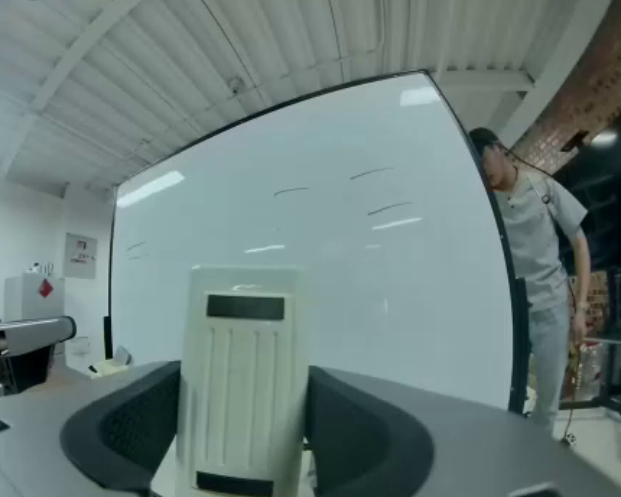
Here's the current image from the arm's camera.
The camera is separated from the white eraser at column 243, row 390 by 6.9 cm.
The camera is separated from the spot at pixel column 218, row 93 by 146.3 cm.
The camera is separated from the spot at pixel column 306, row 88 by 166.2 cm.
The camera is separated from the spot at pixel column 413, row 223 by 45.3 cm.
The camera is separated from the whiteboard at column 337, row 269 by 46.4 cm.
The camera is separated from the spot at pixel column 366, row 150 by 49.8 cm.
